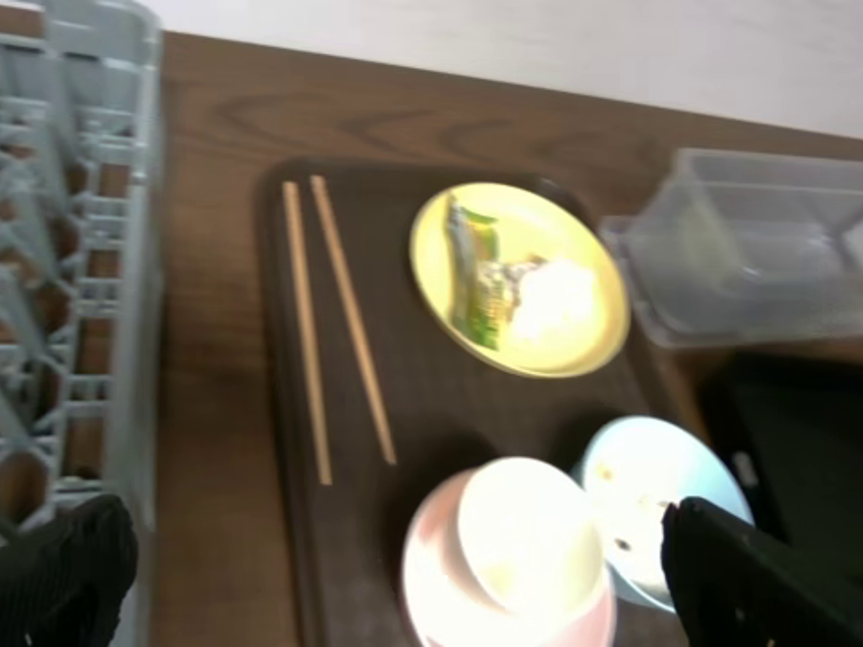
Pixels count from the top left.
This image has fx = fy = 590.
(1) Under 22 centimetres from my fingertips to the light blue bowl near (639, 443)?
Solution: no
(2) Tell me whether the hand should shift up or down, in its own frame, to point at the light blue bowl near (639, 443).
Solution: down
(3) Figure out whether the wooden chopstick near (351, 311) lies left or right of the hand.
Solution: left
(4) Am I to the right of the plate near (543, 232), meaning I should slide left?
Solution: no
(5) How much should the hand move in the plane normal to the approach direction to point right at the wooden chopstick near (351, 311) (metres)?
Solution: left 0.031 metres, down 0.102 metres
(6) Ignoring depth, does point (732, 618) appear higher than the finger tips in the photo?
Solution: no
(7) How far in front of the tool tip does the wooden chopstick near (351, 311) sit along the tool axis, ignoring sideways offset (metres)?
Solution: about 0.307 metres
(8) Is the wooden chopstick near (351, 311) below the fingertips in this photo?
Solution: no
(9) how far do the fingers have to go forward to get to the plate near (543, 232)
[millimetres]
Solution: about 423 millimetres
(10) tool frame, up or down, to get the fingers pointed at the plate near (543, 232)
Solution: down
